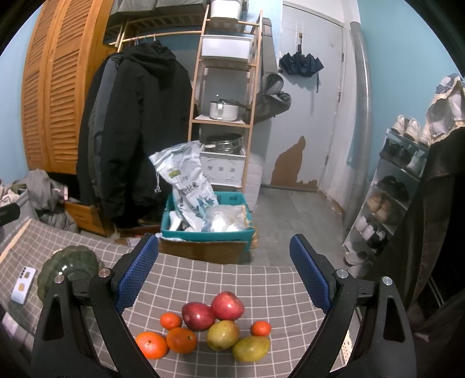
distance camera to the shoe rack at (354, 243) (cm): 100.3
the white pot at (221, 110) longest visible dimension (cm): 14.1
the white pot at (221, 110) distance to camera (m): 0.798
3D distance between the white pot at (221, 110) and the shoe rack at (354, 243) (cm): 123.9
